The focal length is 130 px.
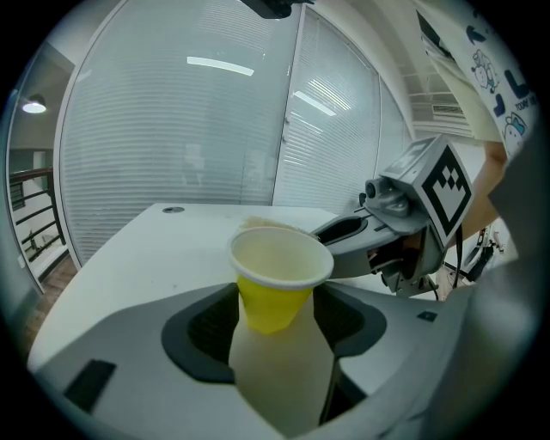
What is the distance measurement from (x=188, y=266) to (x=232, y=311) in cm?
10.1

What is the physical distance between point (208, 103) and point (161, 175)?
1.077ft

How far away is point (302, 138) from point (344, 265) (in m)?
0.674

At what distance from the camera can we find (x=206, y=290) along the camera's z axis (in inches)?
3.25

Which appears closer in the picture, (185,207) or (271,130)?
(185,207)

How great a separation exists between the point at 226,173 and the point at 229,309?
50.6cm

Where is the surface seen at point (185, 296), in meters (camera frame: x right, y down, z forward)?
(-0.057, 0.051, 0.066)

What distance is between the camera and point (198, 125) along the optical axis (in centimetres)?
38.6

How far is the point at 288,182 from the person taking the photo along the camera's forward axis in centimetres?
63.7

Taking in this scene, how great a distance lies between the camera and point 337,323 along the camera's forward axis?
0.070 meters

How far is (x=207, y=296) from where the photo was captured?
0.237 feet

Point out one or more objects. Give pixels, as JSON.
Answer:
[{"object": "cup", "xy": [274, 293]}]

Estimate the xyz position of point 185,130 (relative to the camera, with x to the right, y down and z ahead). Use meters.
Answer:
(-0.326, -0.321, 0.368)

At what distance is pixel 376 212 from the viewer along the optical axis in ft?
0.356

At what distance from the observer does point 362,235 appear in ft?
0.313

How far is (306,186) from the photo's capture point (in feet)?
2.302

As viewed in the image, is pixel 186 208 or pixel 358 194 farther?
pixel 358 194

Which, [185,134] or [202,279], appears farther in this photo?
[185,134]
